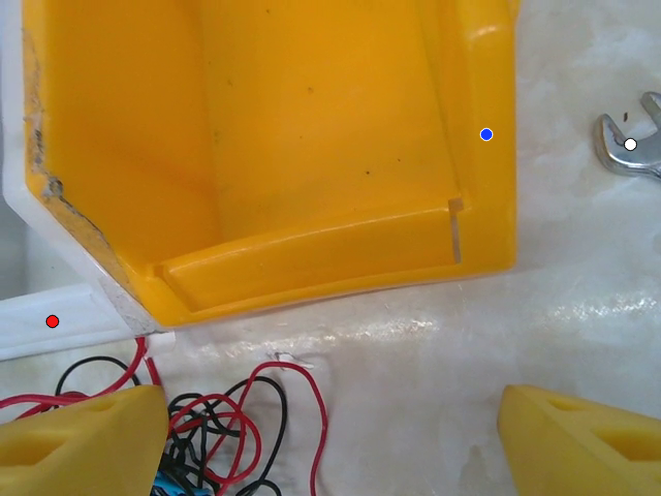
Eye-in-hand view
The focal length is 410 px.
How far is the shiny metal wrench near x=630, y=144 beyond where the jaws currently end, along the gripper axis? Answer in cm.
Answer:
About 6.1 centimeters.
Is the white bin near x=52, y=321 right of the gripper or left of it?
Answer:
Left.
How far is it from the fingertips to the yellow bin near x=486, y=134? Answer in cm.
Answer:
About 6.9 centimeters.
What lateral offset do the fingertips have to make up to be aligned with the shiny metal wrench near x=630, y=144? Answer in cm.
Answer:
9.5 centimeters to the right.
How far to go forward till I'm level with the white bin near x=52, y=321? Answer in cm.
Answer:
About 6.0 centimeters.
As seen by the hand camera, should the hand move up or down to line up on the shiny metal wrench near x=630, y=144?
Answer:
Up.
